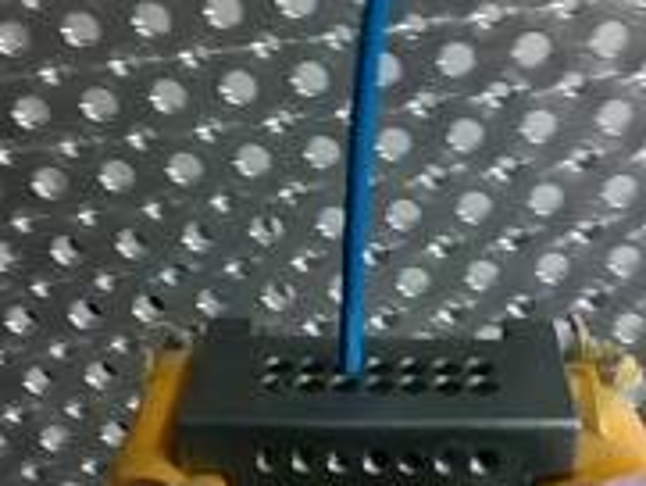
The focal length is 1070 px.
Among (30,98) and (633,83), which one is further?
(30,98)

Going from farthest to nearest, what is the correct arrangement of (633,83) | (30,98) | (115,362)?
(115,362) > (30,98) > (633,83)

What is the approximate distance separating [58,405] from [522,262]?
0.151 m

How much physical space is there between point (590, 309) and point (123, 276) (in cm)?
13.8

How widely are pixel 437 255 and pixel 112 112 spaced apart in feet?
0.327

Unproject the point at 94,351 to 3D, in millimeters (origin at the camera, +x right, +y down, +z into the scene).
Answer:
(-70, 34, 330)

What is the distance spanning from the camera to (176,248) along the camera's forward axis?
0.316m

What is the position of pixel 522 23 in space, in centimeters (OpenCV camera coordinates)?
(5.2, -5.7, 28.2)

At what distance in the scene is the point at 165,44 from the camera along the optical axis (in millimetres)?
298

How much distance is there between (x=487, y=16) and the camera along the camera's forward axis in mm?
284

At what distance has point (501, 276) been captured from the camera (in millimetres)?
303

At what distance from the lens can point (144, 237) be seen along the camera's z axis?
317 millimetres

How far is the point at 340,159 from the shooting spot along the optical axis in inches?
11.93

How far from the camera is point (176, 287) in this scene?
0.319 metres

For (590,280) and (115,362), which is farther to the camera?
(115,362)

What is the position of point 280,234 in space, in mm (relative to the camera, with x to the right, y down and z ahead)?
(-12, -3, 311)

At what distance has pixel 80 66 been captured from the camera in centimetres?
30.4

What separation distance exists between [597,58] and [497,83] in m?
0.027

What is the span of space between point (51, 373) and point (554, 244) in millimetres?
159

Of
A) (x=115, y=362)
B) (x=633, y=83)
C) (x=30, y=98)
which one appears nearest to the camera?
(x=633, y=83)

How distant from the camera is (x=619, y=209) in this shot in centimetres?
29.2

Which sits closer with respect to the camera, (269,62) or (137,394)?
(269,62)

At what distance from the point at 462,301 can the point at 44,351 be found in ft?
0.425
